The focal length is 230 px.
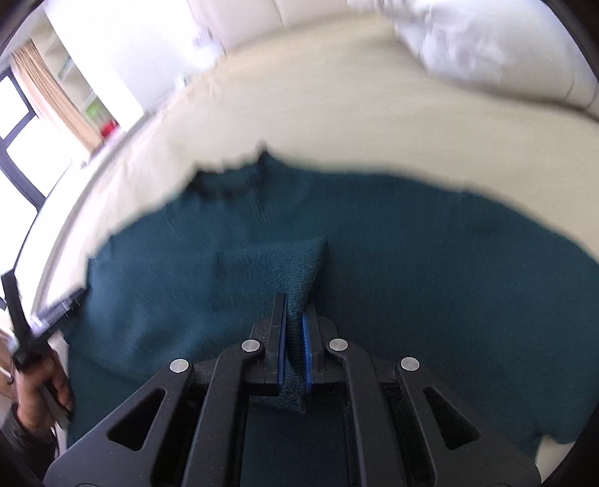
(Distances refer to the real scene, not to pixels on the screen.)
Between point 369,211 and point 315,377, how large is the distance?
0.362 ft

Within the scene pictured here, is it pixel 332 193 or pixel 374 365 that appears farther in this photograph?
pixel 332 193

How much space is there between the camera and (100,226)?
285mm

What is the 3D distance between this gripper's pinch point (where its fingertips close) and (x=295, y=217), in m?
0.06

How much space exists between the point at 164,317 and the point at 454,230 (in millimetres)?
211

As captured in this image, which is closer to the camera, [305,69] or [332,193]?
[332,193]

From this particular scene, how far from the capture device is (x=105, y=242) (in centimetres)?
24.9

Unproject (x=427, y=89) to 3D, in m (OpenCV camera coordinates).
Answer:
(0.175, -0.196, 0.216)

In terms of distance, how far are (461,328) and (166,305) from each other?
195mm

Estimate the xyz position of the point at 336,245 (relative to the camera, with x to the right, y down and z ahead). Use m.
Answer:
(0.026, 0.003, 0.139)

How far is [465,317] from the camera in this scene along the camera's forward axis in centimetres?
8.8

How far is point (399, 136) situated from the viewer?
0.570 ft

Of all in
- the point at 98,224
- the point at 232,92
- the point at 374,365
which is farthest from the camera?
the point at 232,92

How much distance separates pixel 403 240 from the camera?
12.4cm

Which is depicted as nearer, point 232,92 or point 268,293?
point 268,293

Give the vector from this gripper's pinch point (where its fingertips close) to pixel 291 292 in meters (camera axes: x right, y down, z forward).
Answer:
(-0.002, -0.009, -0.012)

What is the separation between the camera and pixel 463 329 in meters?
0.09

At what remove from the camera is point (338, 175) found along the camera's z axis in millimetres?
169

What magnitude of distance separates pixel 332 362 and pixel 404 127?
20.4 cm

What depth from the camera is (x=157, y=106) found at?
1246mm

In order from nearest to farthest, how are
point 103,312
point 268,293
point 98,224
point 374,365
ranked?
point 374,365 < point 268,293 < point 103,312 < point 98,224

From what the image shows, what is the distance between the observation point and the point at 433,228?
0.12 meters

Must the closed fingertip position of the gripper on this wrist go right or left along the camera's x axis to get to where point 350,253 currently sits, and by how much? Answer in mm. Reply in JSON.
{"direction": "right", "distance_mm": 32}

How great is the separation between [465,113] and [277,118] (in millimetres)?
223

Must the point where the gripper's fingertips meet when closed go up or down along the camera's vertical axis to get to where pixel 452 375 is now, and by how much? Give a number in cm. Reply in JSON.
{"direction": "down", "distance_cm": 3.0}

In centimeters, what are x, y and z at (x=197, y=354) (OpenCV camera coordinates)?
(-6.0, 7.2, 12.4)

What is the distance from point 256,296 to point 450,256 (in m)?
0.12
